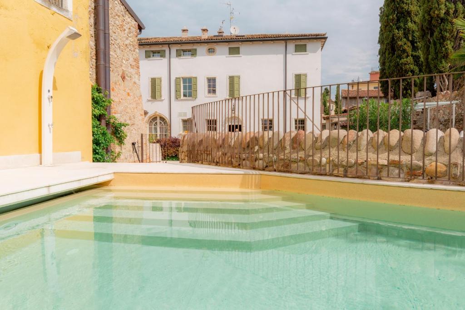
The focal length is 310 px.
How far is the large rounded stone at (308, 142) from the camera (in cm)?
491.4
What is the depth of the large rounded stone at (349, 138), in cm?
458.2
